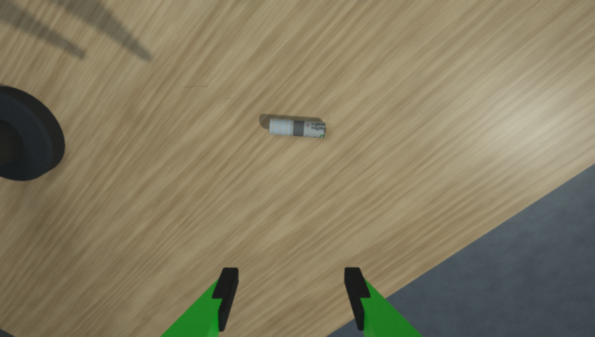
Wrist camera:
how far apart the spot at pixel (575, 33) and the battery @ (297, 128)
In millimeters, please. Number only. 235
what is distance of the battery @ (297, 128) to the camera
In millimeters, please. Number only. 292
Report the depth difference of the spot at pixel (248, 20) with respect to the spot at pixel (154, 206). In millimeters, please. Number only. -81
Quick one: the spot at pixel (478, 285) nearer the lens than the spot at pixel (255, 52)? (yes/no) No.
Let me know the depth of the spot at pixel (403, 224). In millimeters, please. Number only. 346
